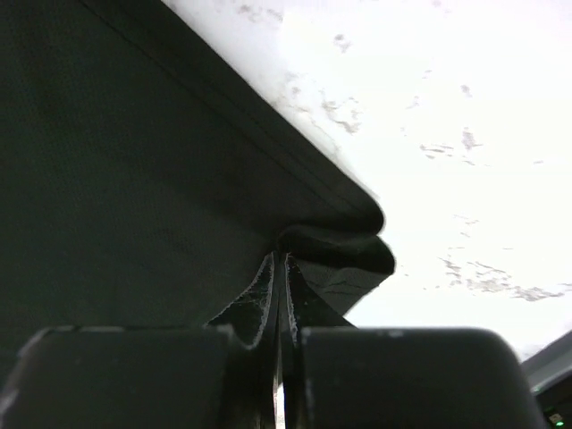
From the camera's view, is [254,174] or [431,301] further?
[431,301]

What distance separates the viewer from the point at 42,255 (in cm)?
15.4

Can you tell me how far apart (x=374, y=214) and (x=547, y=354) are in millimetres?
190

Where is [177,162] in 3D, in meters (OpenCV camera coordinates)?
(-0.042, -0.021, 0.139)

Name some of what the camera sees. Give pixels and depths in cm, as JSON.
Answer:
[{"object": "hem", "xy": [344, 255], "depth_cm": 16.8}]

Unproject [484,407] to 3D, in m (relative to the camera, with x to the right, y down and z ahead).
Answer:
(0.017, 0.016, 0.029)

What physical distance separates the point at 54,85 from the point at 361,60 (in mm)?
108

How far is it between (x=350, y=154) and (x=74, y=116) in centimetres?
10.6

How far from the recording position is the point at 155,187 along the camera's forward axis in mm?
143

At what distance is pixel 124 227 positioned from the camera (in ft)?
0.497

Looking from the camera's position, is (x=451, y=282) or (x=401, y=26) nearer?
(x=401, y=26)

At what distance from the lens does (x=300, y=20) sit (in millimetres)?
118

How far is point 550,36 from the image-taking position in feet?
0.424

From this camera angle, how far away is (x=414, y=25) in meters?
0.122

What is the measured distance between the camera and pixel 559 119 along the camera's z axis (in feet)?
0.485

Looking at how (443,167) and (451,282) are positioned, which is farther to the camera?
(451,282)

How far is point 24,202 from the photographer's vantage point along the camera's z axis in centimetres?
14.1

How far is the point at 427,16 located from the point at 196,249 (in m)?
0.131
